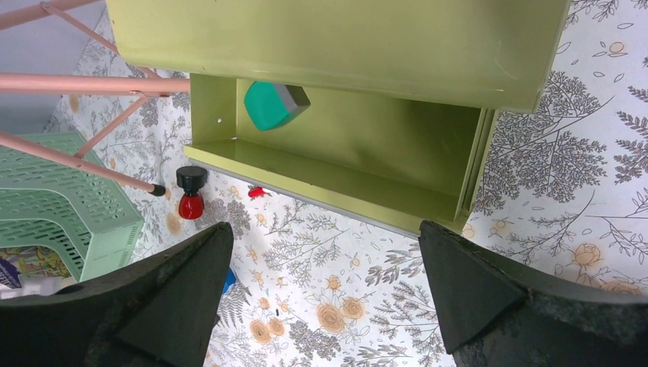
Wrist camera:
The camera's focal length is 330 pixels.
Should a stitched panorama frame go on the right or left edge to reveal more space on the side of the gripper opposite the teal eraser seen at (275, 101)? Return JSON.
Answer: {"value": "right"}
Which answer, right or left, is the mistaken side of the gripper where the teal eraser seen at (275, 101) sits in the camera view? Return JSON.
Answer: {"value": "right"}
